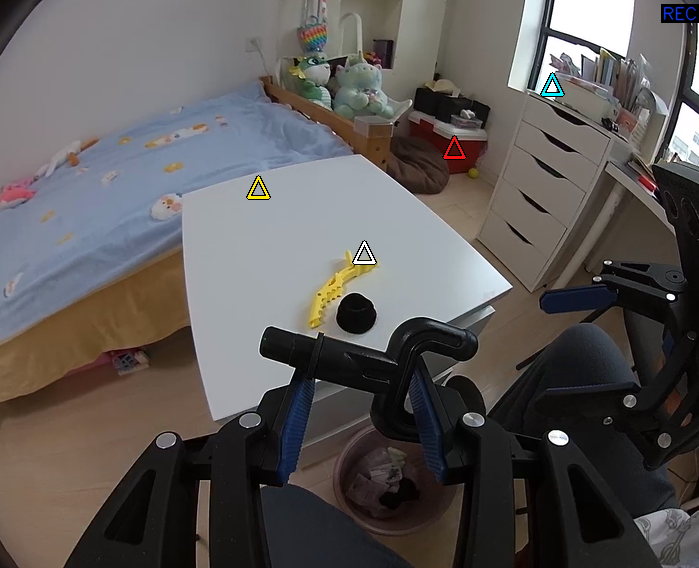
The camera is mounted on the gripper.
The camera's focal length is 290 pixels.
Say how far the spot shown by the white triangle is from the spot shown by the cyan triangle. Roughly 183.2 cm
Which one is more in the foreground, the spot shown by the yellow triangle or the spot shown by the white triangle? The spot shown by the white triangle
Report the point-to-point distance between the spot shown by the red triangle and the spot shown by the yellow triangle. Roughly 140.2 cm
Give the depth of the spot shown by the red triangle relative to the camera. Roughly 144.4 cm
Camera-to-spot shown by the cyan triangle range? Roughly 109.4 cm
